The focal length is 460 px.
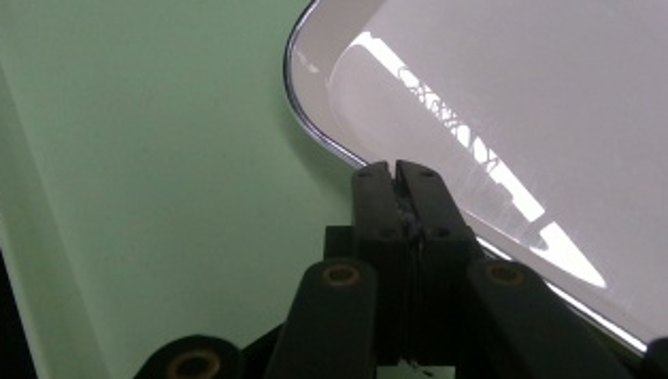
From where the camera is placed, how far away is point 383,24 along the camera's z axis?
0.478 ft

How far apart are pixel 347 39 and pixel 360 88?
0.63 inches

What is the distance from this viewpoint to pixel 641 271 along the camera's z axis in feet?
0.36

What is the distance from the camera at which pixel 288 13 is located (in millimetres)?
158

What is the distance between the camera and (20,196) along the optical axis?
0.15 m

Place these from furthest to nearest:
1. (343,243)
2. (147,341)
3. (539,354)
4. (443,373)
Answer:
1. (147,341)
2. (443,373)
3. (343,243)
4. (539,354)

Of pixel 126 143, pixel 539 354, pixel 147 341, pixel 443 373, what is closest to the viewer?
pixel 539 354

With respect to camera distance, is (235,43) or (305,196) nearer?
(305,196)

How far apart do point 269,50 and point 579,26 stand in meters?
0.10

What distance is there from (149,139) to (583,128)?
133mm

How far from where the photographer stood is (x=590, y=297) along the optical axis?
3.83 inches

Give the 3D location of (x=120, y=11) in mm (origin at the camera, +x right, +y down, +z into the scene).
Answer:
(-80, -67, 174)

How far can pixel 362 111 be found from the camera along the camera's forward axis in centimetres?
14.2

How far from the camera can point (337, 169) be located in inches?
5.39

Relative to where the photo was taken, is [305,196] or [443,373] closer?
[443,373]

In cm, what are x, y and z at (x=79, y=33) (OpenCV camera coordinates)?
(-9.5, -5.9, 17.5)

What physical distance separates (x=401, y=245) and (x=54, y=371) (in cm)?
11.5

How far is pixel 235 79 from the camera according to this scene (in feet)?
0.51

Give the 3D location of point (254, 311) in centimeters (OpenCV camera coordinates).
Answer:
(-2.2, 3.4, 12.9)

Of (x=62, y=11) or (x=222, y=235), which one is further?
(x=62, y=11)

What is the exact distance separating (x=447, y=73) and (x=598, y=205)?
0.06 m

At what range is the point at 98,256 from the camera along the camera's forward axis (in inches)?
5.70

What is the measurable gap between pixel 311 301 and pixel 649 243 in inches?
3.79
